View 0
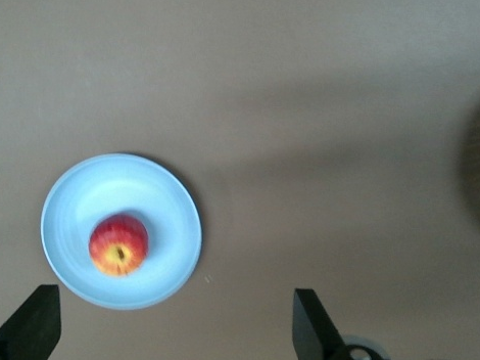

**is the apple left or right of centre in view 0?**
left

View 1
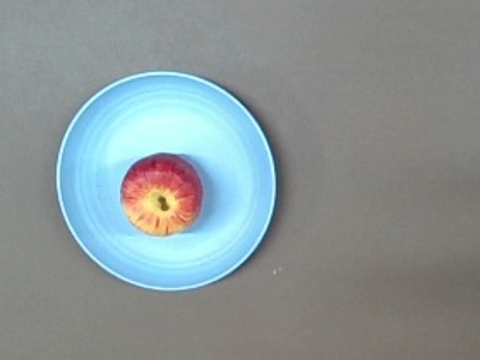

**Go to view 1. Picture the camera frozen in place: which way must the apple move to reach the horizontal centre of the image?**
right

